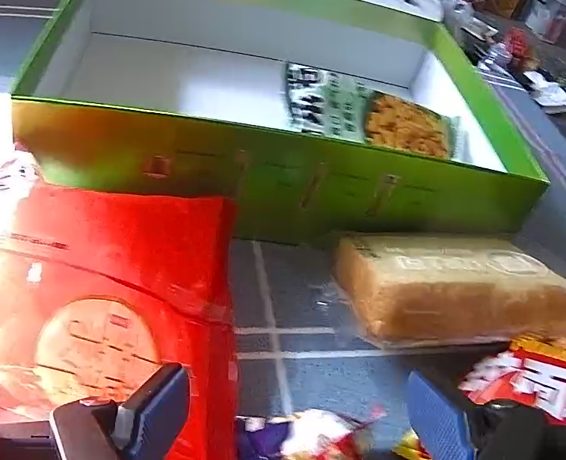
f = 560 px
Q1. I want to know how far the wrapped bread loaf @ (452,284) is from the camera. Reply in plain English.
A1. The camera is 230 mm from the wrapped bread loaf @ (452,284).

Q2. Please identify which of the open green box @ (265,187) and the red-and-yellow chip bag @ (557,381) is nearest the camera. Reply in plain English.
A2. The red-and-yellow chip bag is the nearer one.

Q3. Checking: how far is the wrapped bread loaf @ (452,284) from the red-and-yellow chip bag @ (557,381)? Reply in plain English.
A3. roughly 63 mm

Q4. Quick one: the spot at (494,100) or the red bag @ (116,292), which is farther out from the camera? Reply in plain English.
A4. The spot at (494,100) is the farther one.

